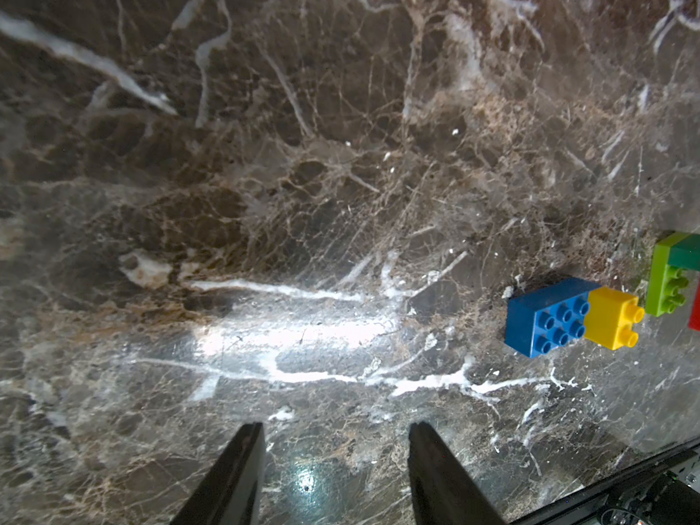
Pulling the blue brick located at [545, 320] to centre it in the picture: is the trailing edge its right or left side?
right
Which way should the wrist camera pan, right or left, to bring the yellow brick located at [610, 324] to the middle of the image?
right
